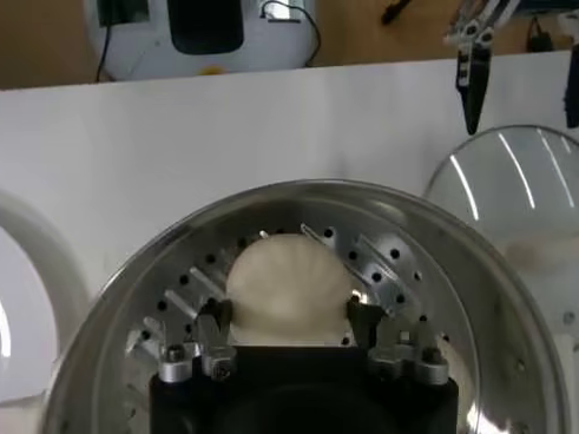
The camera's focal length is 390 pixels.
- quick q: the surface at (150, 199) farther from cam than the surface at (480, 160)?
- no
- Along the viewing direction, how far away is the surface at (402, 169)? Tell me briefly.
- The surface at (402, 169) lies at roughly 17.6 inches from the camera.
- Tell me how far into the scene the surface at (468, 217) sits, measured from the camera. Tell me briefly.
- The range from the camera to the surface at (468, 217) is 18.2 inches.
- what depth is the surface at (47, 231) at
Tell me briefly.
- The z-distance from the camera to the surface at (47, 231) is 14.6 inches.
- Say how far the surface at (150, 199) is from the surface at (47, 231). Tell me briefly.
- Straight-line distance, the surface at (150, 199) to the surface at (47, 231): 4.1 inches.
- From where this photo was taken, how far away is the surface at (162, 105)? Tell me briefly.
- The camera sees the surface at (162, 105) at a depth of 15.6 inches.
